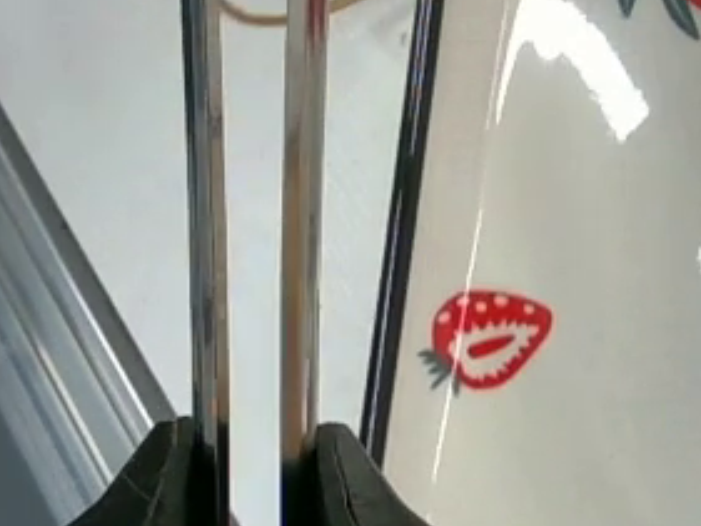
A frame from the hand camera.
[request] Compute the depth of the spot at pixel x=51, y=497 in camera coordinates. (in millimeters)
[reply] Around 443 millimeters.
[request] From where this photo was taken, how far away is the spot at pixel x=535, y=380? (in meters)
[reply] Around 0.293 meters.
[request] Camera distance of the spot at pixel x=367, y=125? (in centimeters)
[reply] Around 31.9 centimeters.
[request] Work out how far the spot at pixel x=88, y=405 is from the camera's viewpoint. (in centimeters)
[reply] Around 42.2 centimeters.
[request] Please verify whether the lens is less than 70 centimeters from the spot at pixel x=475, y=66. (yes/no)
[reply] Yes.
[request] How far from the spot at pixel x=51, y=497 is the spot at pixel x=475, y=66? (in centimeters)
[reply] Around 28.6 centimeters.
